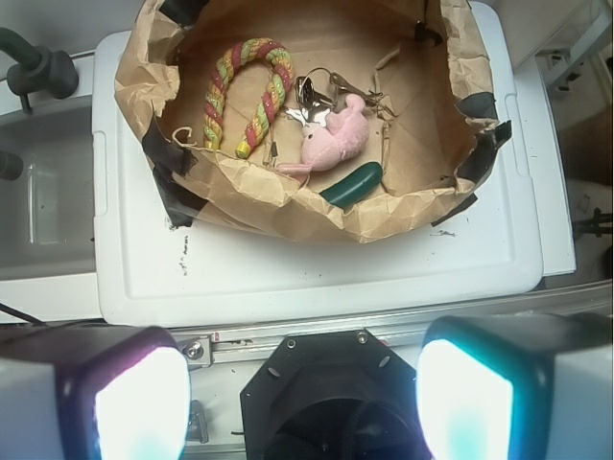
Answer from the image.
Q1. What's the 3D distance the spot at pixel [206, 51] to the spot at pixel [484, 301] in centimeters?
A1. 37.9 centimetres

Q2. Please give distance of the spot at pixel [294, 34] from the spot at pixel [500, 172]. [centimeters]
A2. 25.6 centimetres

Q3. What depth does the camera see the spot at pixel [294, 34] at in centimeters?
A3. 31.2 centimetres

